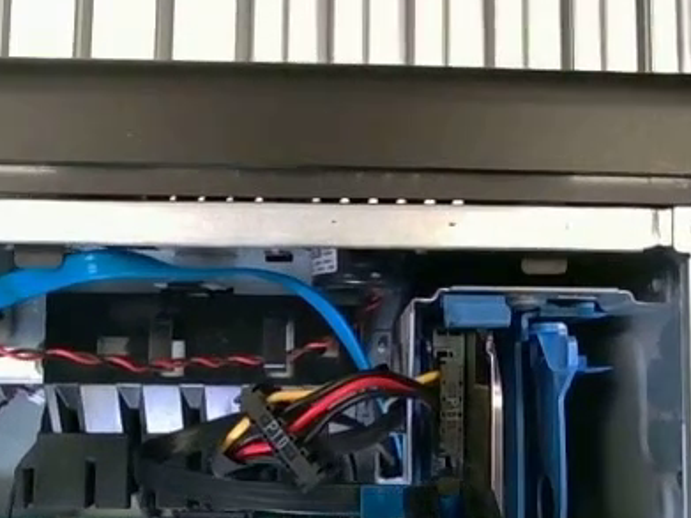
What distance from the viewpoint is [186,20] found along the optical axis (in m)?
0.363

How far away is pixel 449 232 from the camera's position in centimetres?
16.8

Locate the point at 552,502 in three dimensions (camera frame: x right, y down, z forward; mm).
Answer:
(63, 74, 201)

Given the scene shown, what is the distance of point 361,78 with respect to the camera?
0.177 meters

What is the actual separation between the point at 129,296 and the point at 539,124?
144mm

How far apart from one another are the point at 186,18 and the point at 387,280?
8.79 inches

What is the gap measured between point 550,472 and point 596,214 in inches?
3.27

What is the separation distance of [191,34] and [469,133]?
9.16 inches

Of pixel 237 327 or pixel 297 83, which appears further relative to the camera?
pixel 237 327

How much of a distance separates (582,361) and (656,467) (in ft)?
0.119

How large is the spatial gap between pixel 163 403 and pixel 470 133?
0.136 metres

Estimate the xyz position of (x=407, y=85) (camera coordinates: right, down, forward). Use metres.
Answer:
(0.016, -0.043, 0.176)

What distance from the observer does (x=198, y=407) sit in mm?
235

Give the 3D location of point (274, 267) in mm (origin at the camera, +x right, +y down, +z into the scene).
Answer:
(-20, 3, 204)

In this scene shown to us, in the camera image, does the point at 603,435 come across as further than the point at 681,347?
Yes

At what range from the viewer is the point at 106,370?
23.3 cm

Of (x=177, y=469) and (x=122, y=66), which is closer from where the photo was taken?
(x=122, y=66)

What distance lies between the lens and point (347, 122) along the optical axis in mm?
173

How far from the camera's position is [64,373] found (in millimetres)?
233

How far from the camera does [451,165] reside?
0.170 m

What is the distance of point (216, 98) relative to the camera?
17.5 cm
